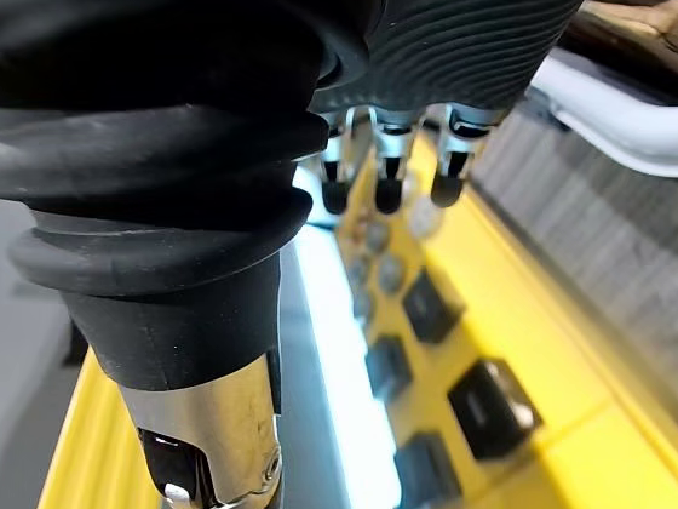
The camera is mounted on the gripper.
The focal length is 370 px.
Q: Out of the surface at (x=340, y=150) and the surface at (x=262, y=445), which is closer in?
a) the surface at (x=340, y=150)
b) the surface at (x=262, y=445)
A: b
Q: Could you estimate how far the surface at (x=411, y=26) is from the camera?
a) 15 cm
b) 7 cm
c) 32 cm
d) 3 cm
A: b
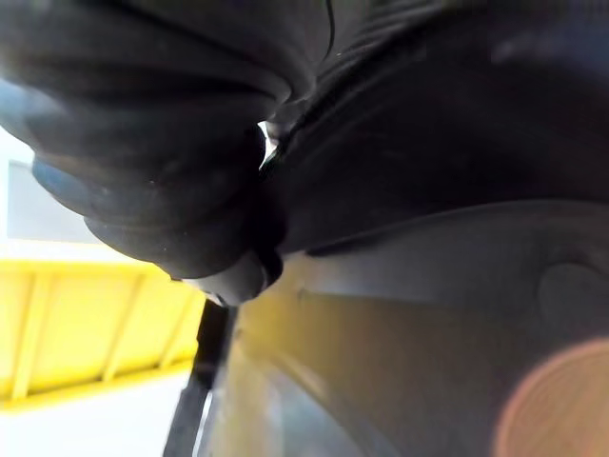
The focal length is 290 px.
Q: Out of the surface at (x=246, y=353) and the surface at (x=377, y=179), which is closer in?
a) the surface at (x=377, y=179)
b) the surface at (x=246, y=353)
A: a
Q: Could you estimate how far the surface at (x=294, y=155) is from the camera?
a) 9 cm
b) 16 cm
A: a
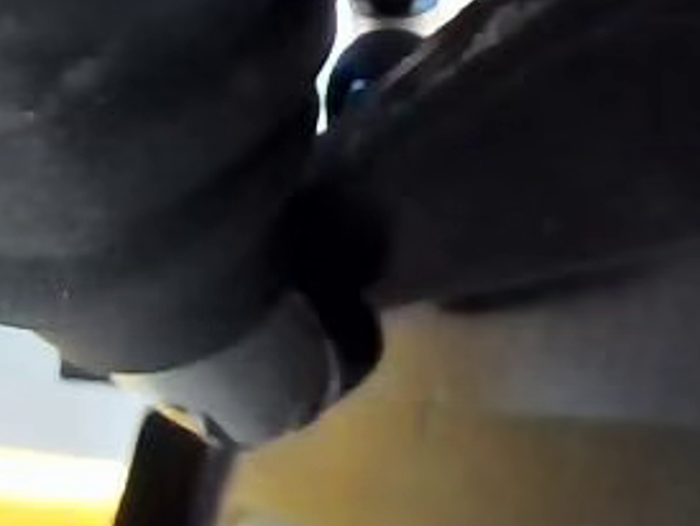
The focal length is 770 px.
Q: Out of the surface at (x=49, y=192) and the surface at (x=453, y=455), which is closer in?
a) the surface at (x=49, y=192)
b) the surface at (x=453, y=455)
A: a
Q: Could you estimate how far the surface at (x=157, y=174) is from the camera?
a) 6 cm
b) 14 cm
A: a
